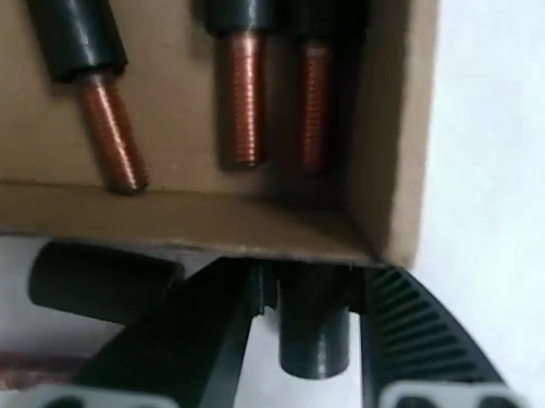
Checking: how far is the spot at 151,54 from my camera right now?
12.0cm.
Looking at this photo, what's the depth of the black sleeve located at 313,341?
11.9cm.
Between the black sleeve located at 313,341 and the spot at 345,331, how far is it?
0.8cm.
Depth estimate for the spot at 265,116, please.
11.9cm.
